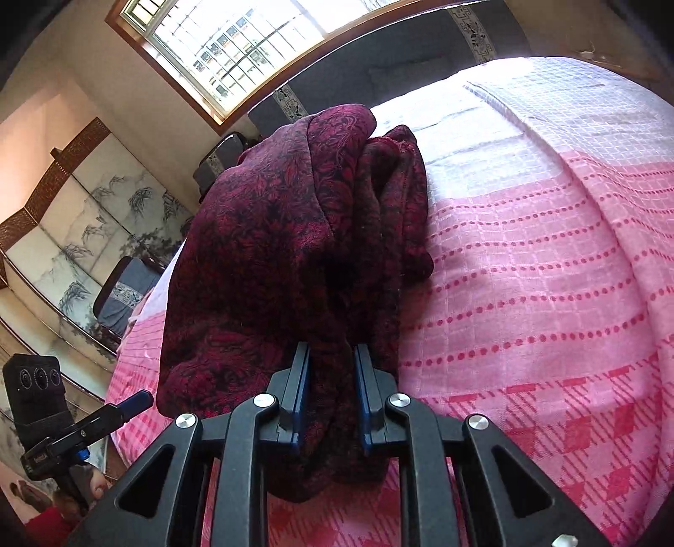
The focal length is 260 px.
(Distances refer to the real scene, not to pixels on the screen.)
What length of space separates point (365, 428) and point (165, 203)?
2.40 metres

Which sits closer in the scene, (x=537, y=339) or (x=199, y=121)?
(x=537, y=339)

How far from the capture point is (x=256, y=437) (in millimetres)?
63

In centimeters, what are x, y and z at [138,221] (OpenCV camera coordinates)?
(-163.7, -54.5, 163.5)

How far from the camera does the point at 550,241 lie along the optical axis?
104mm

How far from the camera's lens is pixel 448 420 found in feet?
0.24

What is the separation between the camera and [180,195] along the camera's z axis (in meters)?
1.88

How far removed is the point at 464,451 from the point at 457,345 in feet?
0.19

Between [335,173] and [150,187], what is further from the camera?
[150,187]

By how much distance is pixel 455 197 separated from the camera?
17.0 cm

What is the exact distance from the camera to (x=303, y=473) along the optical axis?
0.289 feet

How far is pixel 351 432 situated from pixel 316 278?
0.238 feet

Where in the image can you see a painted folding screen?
[76, 227]

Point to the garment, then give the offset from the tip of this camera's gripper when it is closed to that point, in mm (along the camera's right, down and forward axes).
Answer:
(274, 236), offset (-36, -65, 12)

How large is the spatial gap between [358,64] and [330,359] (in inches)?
53.61

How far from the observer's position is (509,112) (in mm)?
175

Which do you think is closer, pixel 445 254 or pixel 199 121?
pixel 445 254

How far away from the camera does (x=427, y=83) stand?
2.703 feet

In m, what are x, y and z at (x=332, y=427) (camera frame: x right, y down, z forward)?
(-0.002, 0.062, 0.102)
